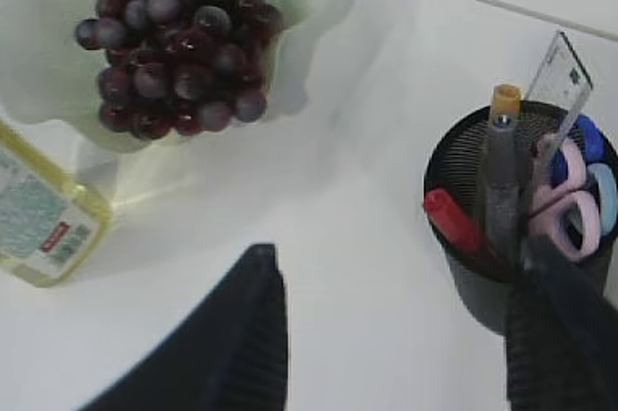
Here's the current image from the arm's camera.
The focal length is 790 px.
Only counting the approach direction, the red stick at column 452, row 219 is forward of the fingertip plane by 0.16 m.
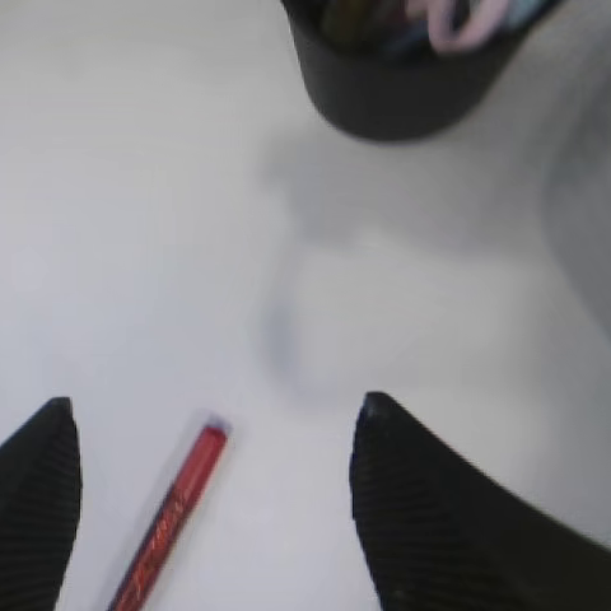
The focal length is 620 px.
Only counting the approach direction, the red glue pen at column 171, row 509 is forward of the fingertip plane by 0.11 m.
